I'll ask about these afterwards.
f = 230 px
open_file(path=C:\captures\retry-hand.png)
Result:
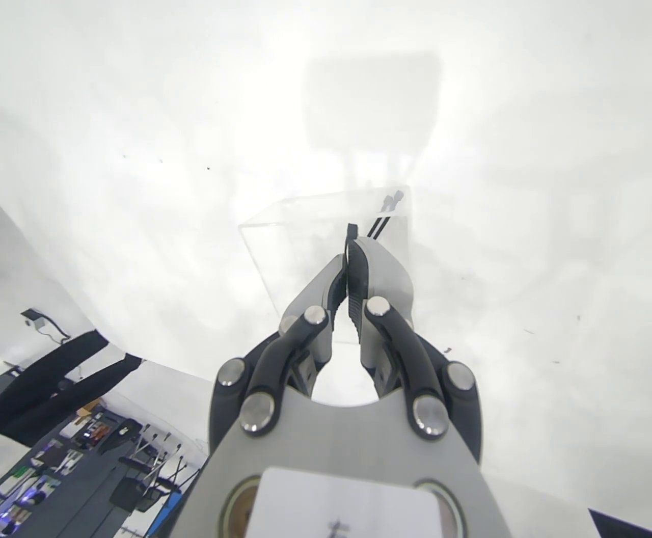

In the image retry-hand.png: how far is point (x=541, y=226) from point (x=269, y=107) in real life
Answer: 0.170 metres
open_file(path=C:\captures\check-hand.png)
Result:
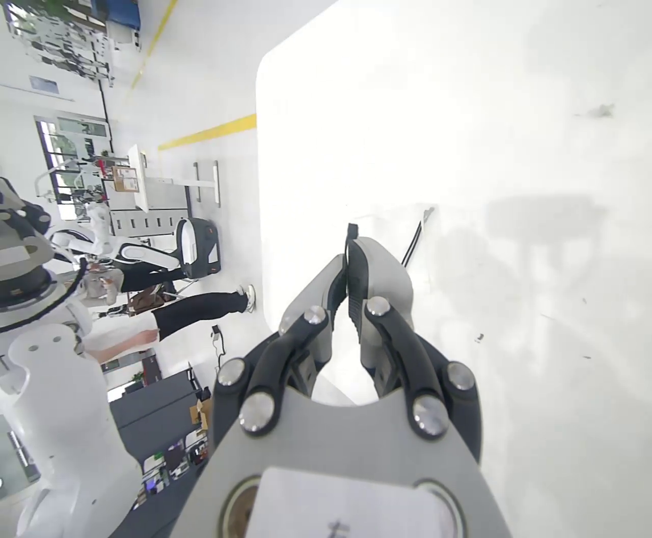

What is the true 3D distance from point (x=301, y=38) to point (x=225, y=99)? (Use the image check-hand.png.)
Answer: 2.286 metres
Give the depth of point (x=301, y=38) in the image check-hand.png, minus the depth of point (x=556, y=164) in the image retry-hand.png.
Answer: 0.246 metres
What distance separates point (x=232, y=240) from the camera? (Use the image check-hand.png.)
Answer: 2.448 metres
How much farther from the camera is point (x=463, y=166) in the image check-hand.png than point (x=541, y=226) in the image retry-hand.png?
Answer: 0.099 metres
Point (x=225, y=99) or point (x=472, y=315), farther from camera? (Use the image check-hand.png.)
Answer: point (x=225, y=99)
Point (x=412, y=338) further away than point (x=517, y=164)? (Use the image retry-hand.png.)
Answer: no
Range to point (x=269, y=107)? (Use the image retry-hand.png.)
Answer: 0.131 metres
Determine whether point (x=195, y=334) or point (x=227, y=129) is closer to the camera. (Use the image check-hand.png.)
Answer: point (x=227, y=129)
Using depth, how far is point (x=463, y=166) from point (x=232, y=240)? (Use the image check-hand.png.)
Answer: 2.597 metres
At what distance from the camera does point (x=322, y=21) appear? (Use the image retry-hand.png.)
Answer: 0.107 metres
